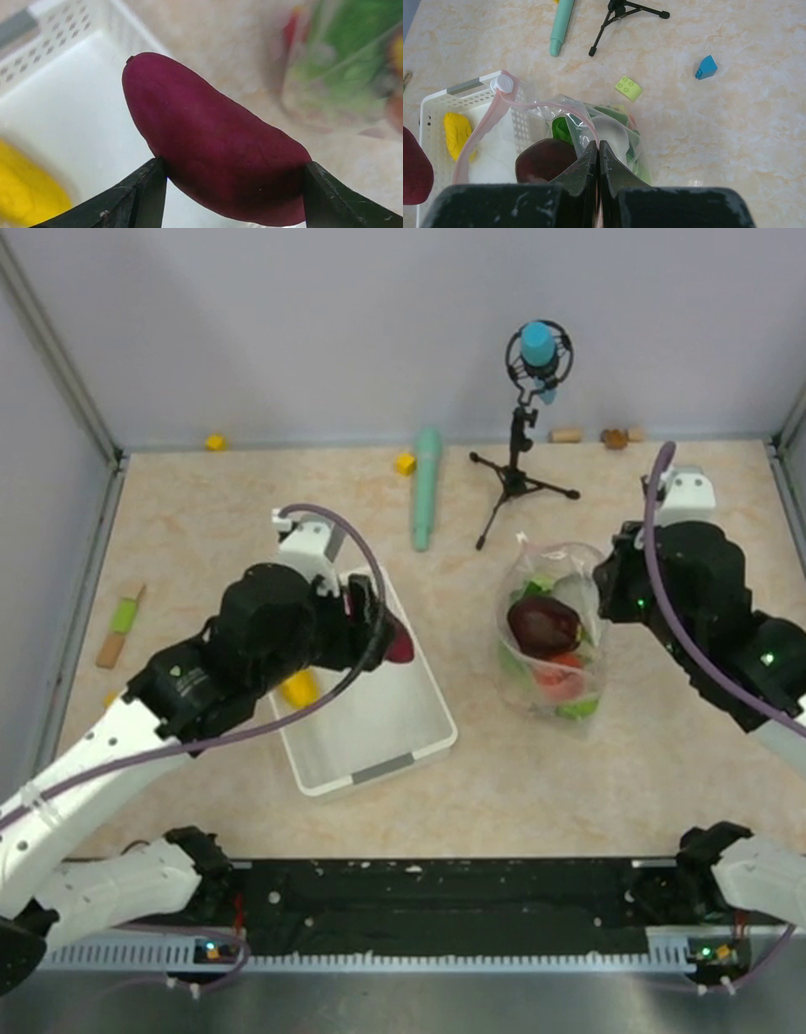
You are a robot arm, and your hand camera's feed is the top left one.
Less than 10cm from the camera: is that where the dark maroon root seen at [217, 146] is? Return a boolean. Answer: False
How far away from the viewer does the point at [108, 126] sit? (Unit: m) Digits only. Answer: 0.365
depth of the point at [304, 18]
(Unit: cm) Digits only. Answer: 33.6
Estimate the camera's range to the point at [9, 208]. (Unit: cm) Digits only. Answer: 29.1
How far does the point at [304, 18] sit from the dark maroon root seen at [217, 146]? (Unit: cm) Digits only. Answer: 25.3
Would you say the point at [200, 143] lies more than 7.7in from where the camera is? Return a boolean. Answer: False
